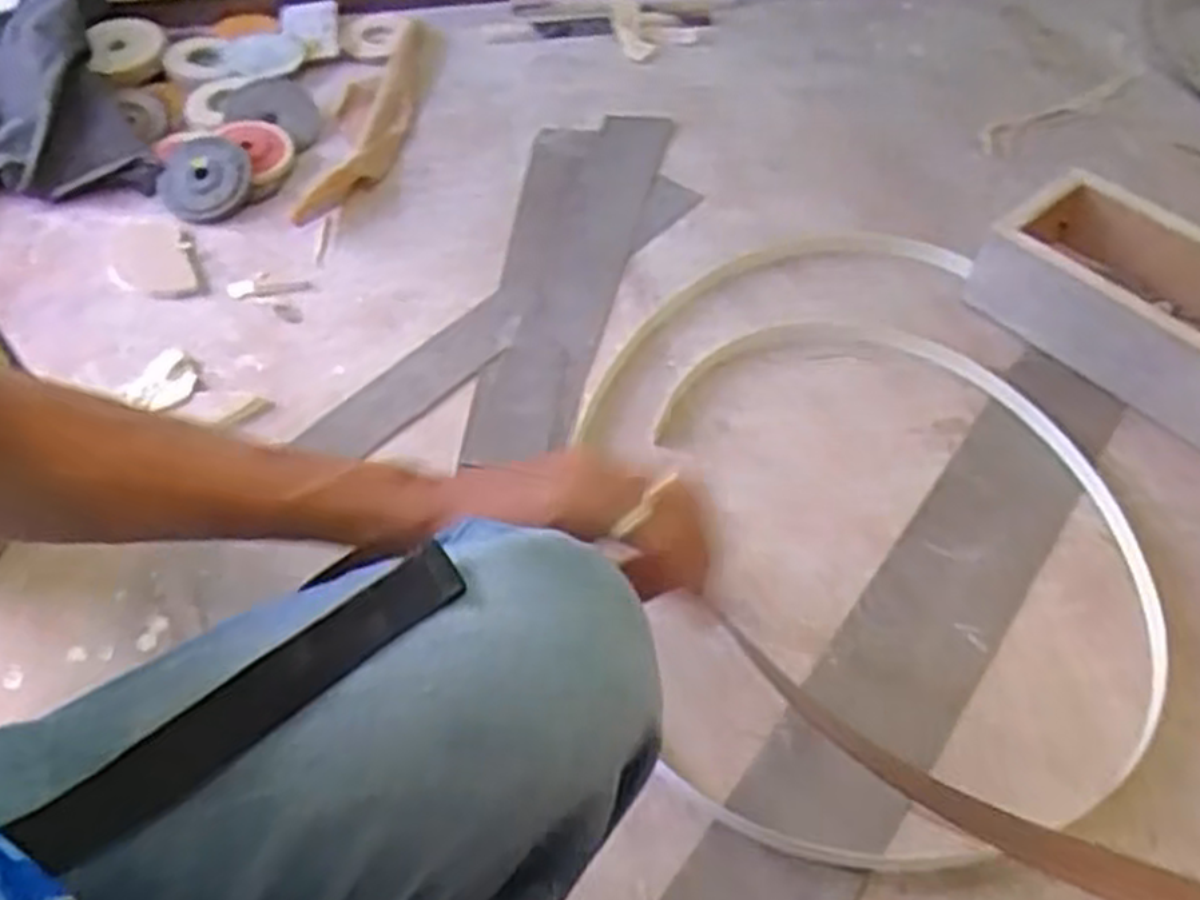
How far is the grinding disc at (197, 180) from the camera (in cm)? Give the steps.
Edge pixels: (157, 180), (251, 180)
Actual size: about 9.9 cm
Size in the image = 251 - 157 = 94 px
Focal length: about 1050 px
Distance from the camera = focal length * actual size / size in the image = 1050 * 9.9 / 94 = 110.6 cm
